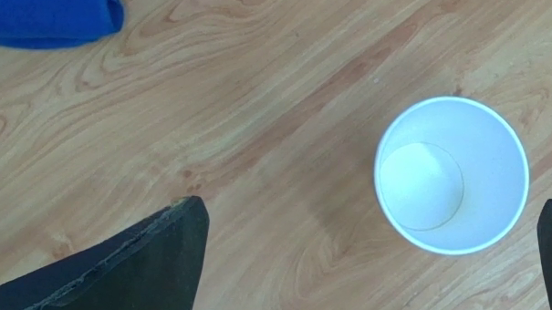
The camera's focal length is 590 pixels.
- What's the spatial distance between the spot at (36, 278) and the lidless paper cup at (452, 174)? [cm] Round it. Leave out the unit.
= 34
- Report the point-to-point distance between the spot at (413, 98) and the spot at (338, 253). [cm] Round it. Leave out the unit.
= 12
- In this picture, how far from the camera is the lidless paper cup at (452, 174)? [cm] Round it. Leave out the unit.
= 41
- The spot at (36, 278) closer than the spot at (338, 253)? Answer yes or no.
= Yes
- Straight-line distance, the spot at (307, 234) to the spot at (56, 104)? [cm] Round it. Leave out the unit.
= 19
- Measure the straight-line distance from the spot at (442, 162) to the spot at (315, 234). [cm] Round it. Leave out the unit.
= 10
